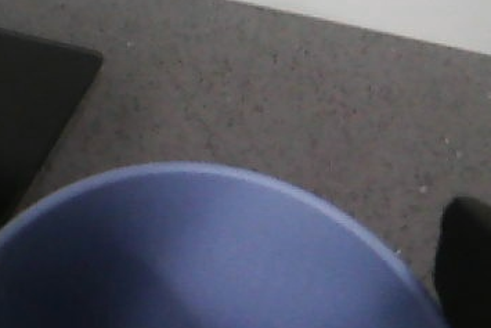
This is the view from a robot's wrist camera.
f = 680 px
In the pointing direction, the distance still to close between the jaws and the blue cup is 1.8 cm.
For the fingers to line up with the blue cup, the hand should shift 1.2 cm to the left.
